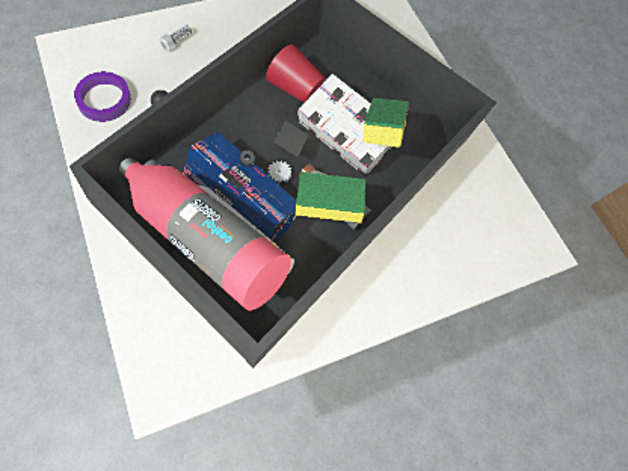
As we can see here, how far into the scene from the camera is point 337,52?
3.396 feet

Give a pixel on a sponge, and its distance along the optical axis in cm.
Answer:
[331, 197], 79.5 cm

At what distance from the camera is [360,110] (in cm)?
89.6

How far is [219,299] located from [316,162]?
0.312 meters

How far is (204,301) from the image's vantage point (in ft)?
2.235

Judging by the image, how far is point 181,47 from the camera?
3.221 ft

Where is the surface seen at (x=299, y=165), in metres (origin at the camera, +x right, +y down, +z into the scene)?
(-0.027, -0.131, 0.919)

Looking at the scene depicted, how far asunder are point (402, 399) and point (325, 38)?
110.9 centimetres

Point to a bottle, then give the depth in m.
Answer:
(207, 233), 0.644 m

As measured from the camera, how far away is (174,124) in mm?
856

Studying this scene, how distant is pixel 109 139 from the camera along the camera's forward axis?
74.7 cm

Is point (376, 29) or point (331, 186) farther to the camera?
point (376, 29)

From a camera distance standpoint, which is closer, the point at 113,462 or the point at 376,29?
the point at 376,29

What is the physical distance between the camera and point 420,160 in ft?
3.166

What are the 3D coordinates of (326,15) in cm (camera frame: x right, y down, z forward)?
(2.6, -44.6, 99.6)

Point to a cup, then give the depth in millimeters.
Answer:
(295, 74), 908 millimeters

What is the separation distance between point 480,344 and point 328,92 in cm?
114.4

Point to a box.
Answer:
(240, 184)

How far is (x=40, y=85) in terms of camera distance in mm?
1812

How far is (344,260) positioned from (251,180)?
0.205m
